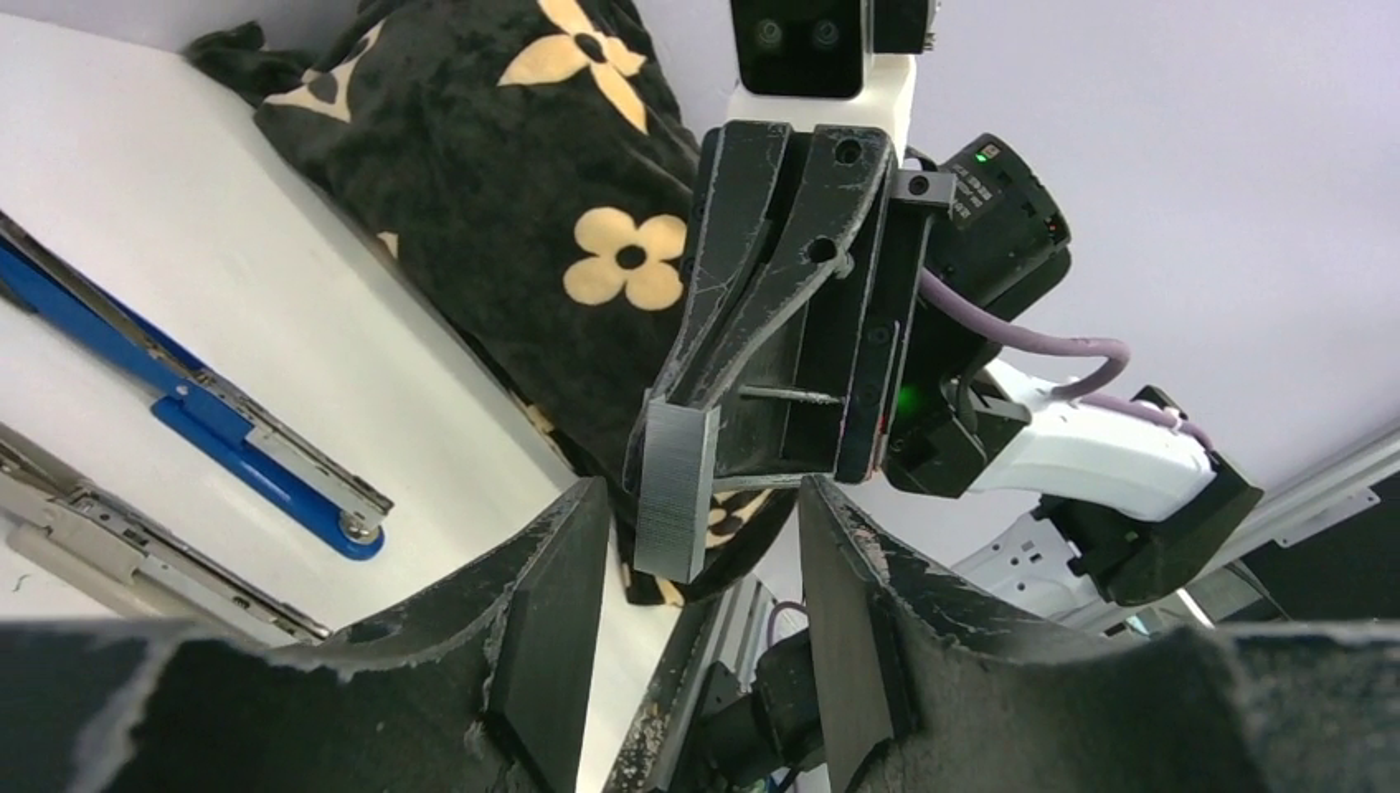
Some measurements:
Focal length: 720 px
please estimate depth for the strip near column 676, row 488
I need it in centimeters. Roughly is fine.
Approx. 14 centimeters.
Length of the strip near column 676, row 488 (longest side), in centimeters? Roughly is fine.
Approx. 4 centimeters.
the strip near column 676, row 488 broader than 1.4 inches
No.
